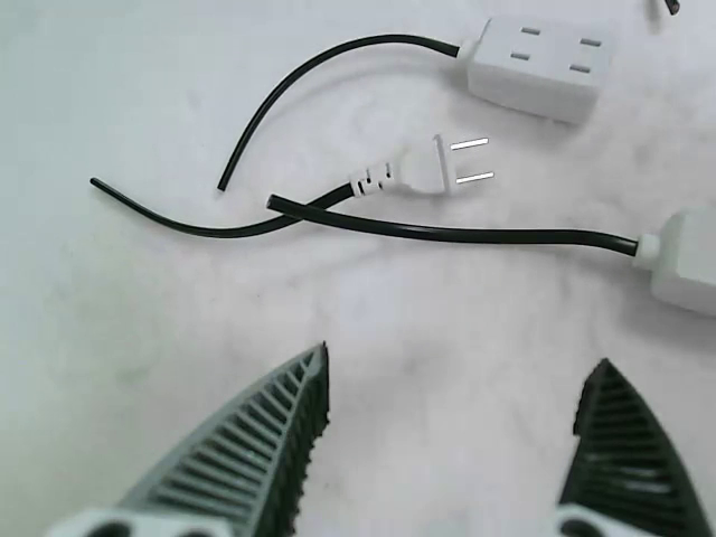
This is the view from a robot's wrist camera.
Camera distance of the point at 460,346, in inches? Roughly 6.4 inches from the viewpoint.
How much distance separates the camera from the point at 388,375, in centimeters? The camera is 16.4 centimeters from the point at 388,375.
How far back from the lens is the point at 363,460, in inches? I'd say 6.2 inches.
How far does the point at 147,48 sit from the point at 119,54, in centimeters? It's about 1.3 centimeters.
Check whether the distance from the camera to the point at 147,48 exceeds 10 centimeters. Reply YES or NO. YES.
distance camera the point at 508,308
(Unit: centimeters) 16.4 centimeters from the camera.
